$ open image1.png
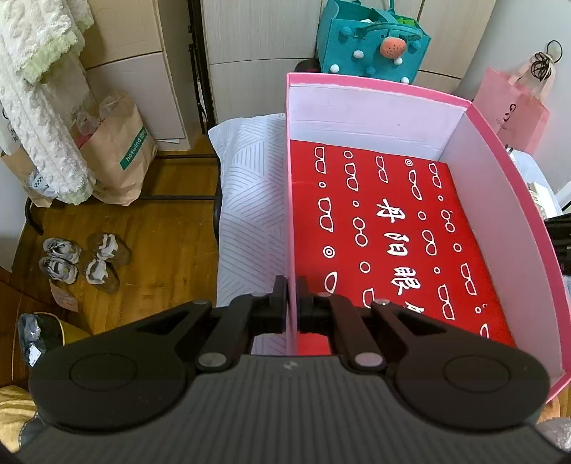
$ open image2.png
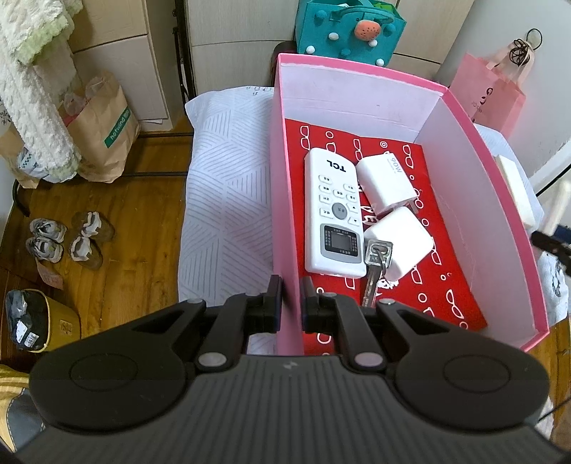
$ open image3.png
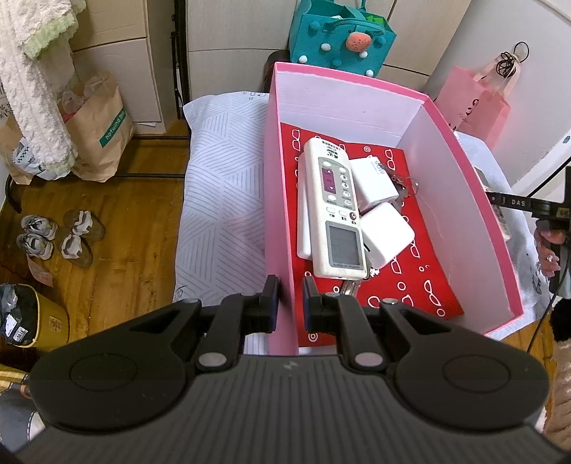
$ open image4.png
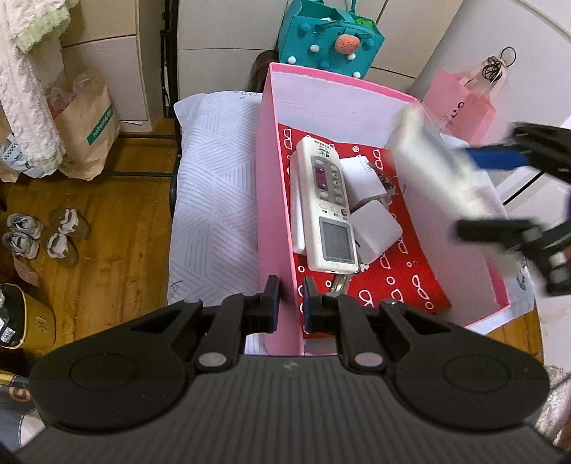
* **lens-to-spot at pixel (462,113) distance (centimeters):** 76.8
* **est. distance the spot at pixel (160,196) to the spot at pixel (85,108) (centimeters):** 48.5
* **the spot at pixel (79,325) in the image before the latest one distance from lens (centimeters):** 71.1
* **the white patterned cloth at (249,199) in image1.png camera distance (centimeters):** 26.6
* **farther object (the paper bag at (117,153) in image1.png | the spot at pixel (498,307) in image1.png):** paper bag at (117,153) in image1.png
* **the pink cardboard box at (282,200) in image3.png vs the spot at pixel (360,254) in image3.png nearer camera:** pink cardboard box at (282,200) in image3.png
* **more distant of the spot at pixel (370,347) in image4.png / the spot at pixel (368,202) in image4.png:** spot at pixel (368,202) in image4.png
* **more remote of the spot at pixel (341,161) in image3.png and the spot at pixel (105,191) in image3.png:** spot at pixel (105,191) in image3.png
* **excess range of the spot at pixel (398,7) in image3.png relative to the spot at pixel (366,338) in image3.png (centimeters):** 60.7
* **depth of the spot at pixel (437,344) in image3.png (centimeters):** 5.9
